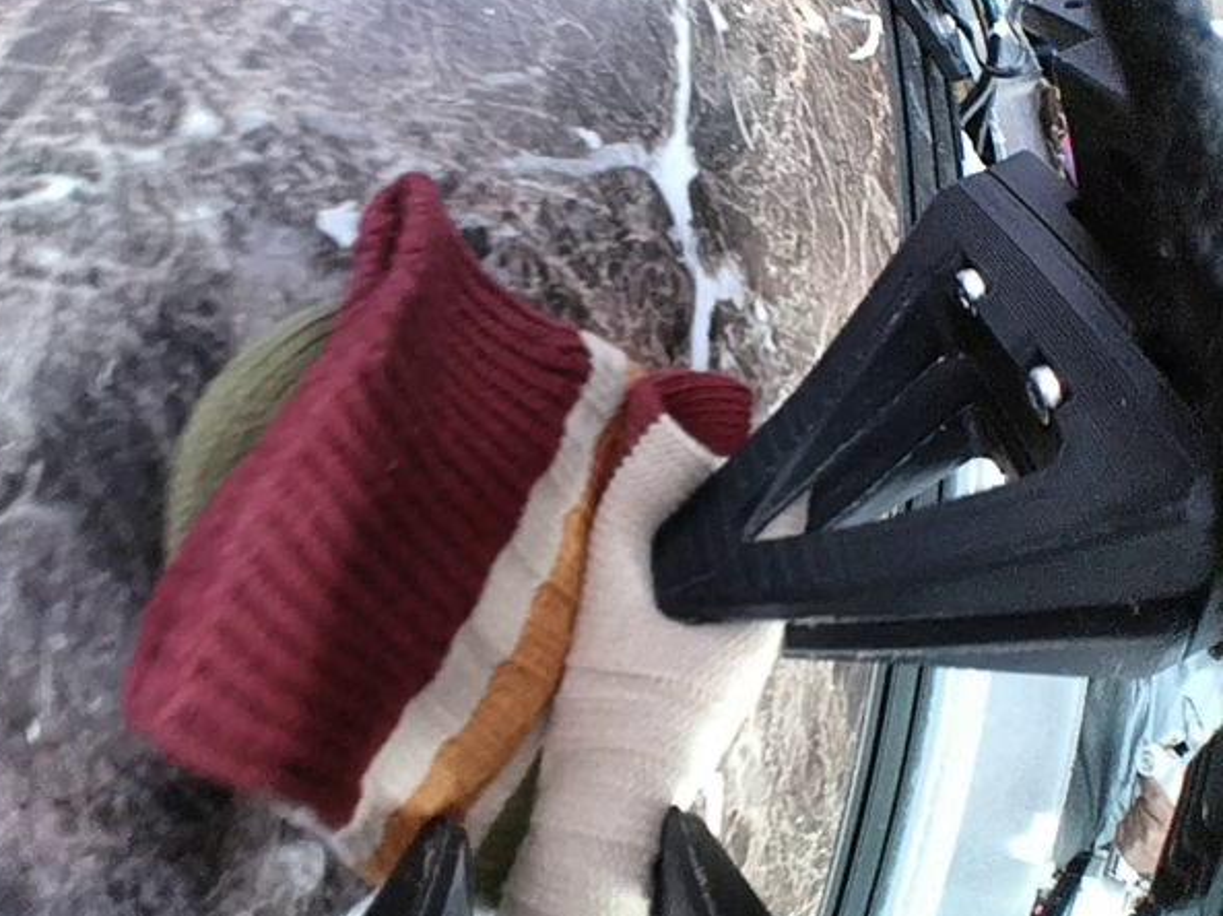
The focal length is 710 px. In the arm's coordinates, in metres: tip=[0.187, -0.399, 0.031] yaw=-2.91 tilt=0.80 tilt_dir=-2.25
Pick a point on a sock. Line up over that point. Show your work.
Sock: pixel (656, 696)
Going straight down, the gripper lands at: (561, 840)
Error right in the picture ~ 0.014 m
Error up in the picture ~ 0.020 m
Picture right, in the arm's axes = (cos(yaw), sin(yaw)) = (cos(-2.91), sin(-2.91)) = (-0.973, -0.230)
Picture up, in the arm's axes = (-sin(yaw), cos(yaw)) = (0.230, -0.973)
Move = error right * picture right + error up * picture up = 0.014 * (-0.973, -0.230) + 0.020 * (0.230, -0.973) = (-0.009, -0.023) m
Goal = tip + move = (0.187, -0.399) + (-0.009, -0.023) = (0.178, -0.422) m
Length of the move = sqrt((-0.009)**2 + (-0.023)**2) = 0.025 m
Lined up before the move (within 0.02 m)? 0.025 >= 0.02, so no
